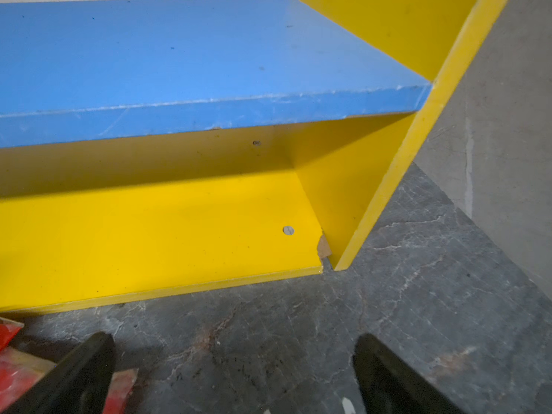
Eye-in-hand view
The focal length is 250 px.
- Taking depth into account, what's the distance between the spot at [24, 359] and the spot at [177, 263]?
[A] 74 mm
[B] 104 mm
- [B] 104 mm
- Tell me the distance from the viewpoint to the spot at [24, 359].
[A] 128 mm
[B] 66 mm
- [A] 128 mm
- Which sits in front relative to the camera, the spot at [297, 174] or the spot at [177, 62]?
[A] the spot at [177, 62]
[B] the spot at [297, 174]
- [A] the spot at [177, 62]
- Let me know the depth of the spot at [177, 263].
[A] 364 mm
[B] 191 mm
- [B] 191 mm
- How far away does the spot at [426, 25] sit from the point where this was shot?
[A] 116 mm
[B] 54 mm
[C] 25 mm
- [A] 116 mm
- Which of the spot at [355, 151] and the spot at [450, 145] is the camera farther from?
[A] the spot at [450, 145]
[B] the spot at [355, 151]
- [A] the spot at [450, 145]
- How far do you reckon the spot at [355, 151] is from the spot at [297, 174]?
[A] 300 mm
[B] 178 mm
[C] 63 mm
[D] 106 mm
- [D] 106 mm
